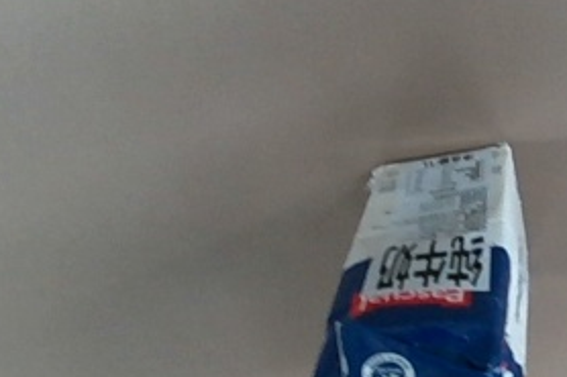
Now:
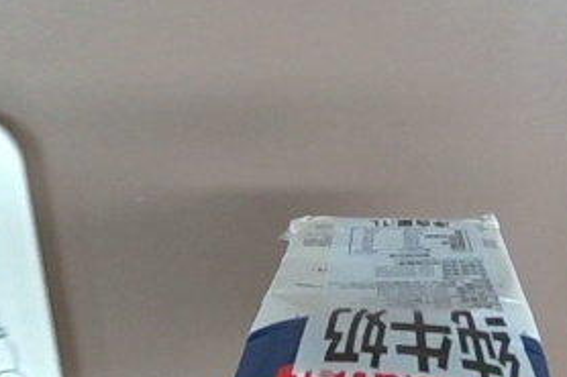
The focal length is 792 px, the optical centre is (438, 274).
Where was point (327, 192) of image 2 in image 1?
[9, 238]
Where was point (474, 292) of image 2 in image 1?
moved
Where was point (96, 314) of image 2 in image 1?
out of view
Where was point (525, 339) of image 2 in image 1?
moved
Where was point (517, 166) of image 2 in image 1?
[165, 162]
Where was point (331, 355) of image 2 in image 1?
moved
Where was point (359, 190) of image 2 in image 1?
[36, 228]
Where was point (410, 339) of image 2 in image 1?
moved
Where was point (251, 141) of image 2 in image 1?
out of view
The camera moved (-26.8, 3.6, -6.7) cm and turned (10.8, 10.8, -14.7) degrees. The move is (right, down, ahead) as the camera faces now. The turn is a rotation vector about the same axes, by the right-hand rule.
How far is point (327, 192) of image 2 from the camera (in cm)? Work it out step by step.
In image 1: (9, 238)
Lens distortion: small
Without the rotation = (9, 238) rotated by (-10.8, -10.8, 14.7) degrees = (-197, 249)
Disparity in x = -197 - 327 = -524 px
Pixels from centre = -197 - 438 = -635 px
Depth = (focal length * move right - pixels from centre * move ahead) / disparity = (792 * (-26.8) - (-635) * (-6.7)) / (-524) = (-21225.6 - 4254.5) / (-524) = -25480.1 / (-524) = 48.6 cm
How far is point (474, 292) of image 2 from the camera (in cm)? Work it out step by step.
In image 1: it moved, so can't triangulate
Depth by eye ≈ 21.5 cm
